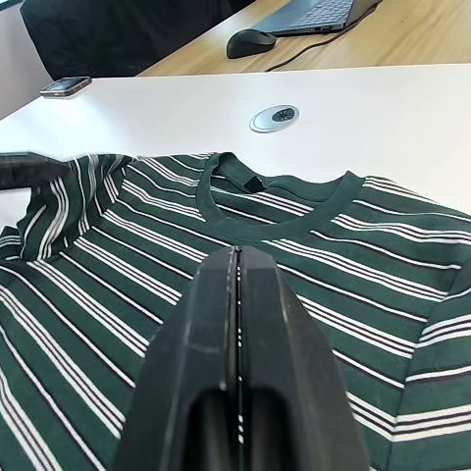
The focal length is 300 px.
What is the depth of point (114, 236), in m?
0.281
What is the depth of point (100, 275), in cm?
25.3
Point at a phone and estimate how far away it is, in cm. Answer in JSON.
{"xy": [68, 85], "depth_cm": 73.9}
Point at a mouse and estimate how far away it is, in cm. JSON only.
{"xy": [244, 43], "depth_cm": 55.0}
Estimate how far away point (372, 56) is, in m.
0.415
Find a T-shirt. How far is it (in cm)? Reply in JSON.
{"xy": [424, 306], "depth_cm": 16.6}
